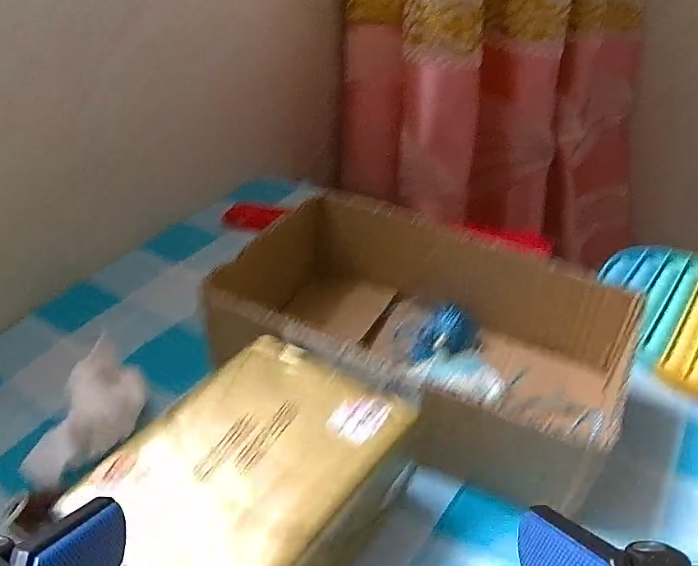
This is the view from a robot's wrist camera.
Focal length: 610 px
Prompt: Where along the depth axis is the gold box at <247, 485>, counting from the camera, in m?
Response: About 0.224 metres.

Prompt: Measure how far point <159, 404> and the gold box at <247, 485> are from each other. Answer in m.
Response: About 0.141 metres.

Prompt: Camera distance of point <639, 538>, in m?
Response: About 0.273 metres.

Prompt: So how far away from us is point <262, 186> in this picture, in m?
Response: About 0.605 metres.

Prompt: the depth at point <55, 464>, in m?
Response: About 0.273 metres.

